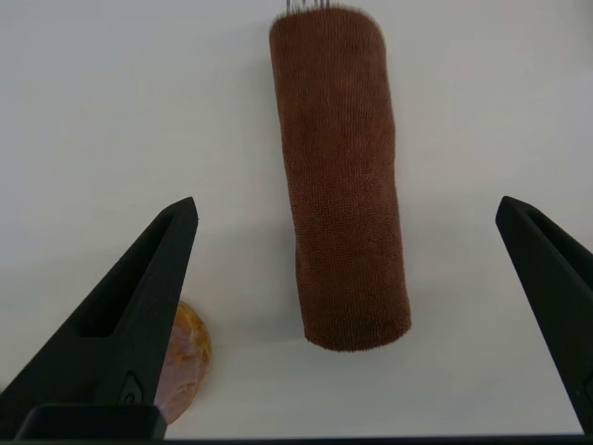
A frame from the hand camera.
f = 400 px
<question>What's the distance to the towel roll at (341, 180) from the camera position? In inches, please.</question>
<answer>7.7 inches or so.</answer>
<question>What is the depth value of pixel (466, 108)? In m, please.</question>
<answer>Maybe 0.232 metres.</answer>
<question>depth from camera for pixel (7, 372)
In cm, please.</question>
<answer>Estimated at 27.2 centimetres.</answer>
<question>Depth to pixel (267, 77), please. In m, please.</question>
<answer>The camera is 0.244 metres from pixel (267, 77).</answer>
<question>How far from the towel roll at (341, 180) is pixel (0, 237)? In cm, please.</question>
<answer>I get 23.1 centimetres.</answer>
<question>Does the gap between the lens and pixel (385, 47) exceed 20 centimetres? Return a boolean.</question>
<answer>True</answer>
